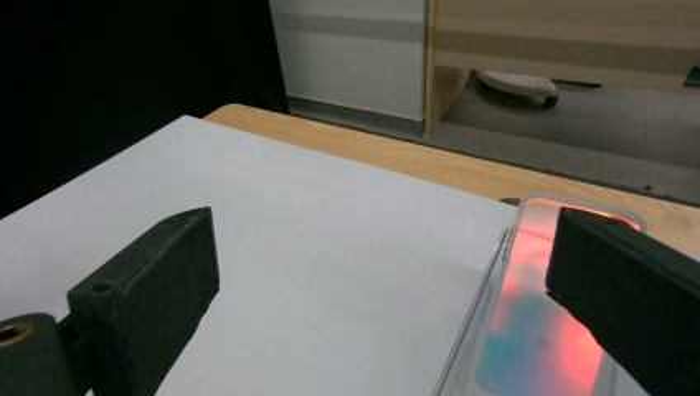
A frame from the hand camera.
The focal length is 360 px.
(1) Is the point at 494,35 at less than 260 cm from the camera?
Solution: Yep.
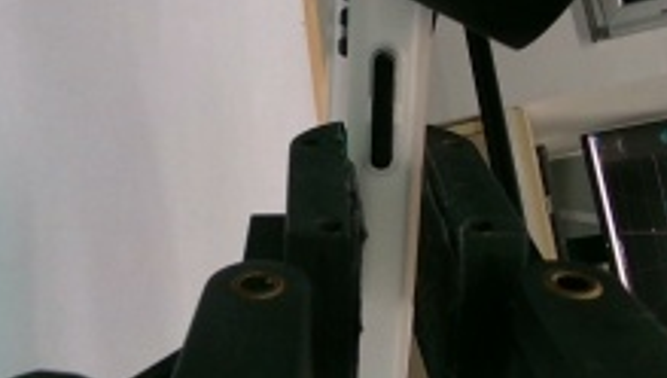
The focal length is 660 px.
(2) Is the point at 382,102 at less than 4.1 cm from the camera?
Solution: Nope.
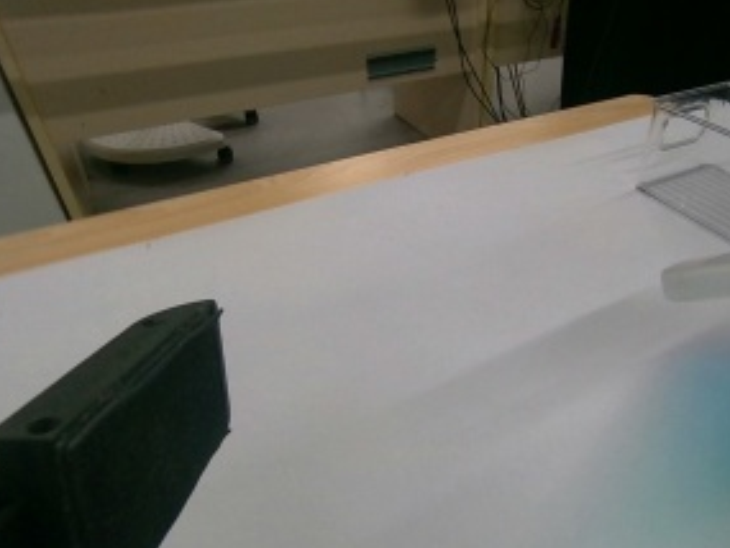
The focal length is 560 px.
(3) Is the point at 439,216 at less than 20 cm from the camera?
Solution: Nope.
